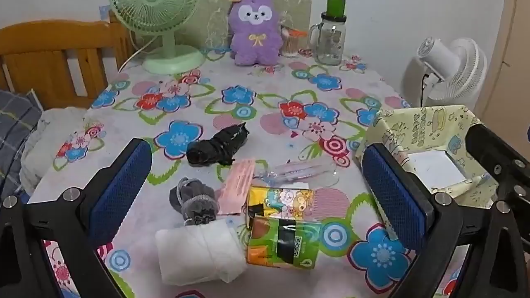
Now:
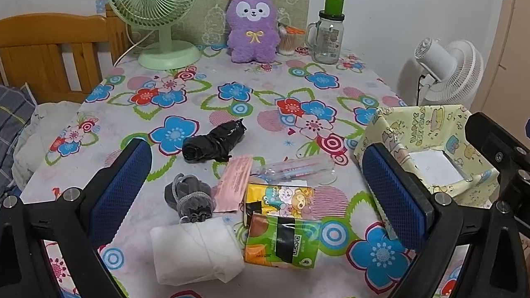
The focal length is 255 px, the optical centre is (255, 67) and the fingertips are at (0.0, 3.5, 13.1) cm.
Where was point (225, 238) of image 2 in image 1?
[227, 240]
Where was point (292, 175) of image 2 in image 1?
[294, 178]
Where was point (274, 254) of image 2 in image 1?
[276, 255]
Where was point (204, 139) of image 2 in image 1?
[207, 143]
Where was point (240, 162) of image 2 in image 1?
[243, 165]
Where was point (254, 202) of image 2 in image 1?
[256, 205]
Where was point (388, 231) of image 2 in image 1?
[389, 232]
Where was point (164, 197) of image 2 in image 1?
[169, 200]
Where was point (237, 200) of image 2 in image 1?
[239, 203]
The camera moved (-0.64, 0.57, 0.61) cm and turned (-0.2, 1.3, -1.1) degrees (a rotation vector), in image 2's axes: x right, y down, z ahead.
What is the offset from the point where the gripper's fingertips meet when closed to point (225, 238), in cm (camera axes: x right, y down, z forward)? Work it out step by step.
Same point in image 1: (227, 240)
Lens distortion: too large to triangulate
Depth ≈ 21.6 cm
Right of the camera ≈ -3.1 cm
Down from the camera ≈ 17.4 cm
Offset = (right, down, depth) − fingertips = (-3.1, 17.4, 21.6) − (0.0, 3.5, 13.1) = (-3.1, 13.9, 8.5) cm
Between the fingers? no
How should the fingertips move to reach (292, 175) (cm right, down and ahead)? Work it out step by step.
Same point in image 1: (294, 178)
Lens distortion: small
Corrected for the turn = (294, 178) rotated by (0.2, -1.3, 1.1) degrees = (286, 177)
Disparity in x = 286 − 292 = -6 px, too small to triangulate
Depth ≈ 31.1 cm
Right of the camera ≈ 4.8 cm
Down from the camera ≈ 14.1 cm
Offset = (right, down, depth) − fingertips = (4.8, 14.1, 31.1) − (0.0, 3.5, 13.1) = (4.8, 10.6, 18.0) cm
Between the fingers? no
